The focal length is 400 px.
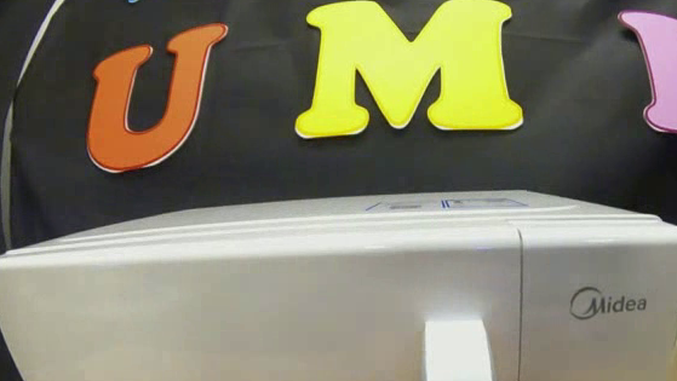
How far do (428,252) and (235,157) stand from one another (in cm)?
51.5

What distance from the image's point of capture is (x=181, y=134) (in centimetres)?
60.0

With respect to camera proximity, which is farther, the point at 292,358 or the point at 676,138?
the point at 676,138

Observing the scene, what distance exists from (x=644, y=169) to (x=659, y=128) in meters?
0.090

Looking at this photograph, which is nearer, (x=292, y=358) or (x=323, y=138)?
(x=292, y=358)

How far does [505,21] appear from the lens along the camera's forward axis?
1.787 feet

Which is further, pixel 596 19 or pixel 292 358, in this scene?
pixel 596 19

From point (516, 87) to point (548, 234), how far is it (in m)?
0.507

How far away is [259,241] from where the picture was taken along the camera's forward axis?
0.422ft

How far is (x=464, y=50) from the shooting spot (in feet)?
1.808

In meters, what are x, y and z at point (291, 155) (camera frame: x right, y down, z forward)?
(-0.072, -0.060, 0.573)

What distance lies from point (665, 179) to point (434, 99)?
0.396 m

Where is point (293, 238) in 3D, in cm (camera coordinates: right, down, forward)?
(-1.5, 1.7, 12.5)

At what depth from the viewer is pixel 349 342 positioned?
0.383 feet

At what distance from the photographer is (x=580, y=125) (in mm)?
495

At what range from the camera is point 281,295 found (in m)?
0.122

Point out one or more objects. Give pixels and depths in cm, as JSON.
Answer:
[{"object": "microwave oven", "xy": [327, 361], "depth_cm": 11.9}]

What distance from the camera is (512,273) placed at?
4.11 inches
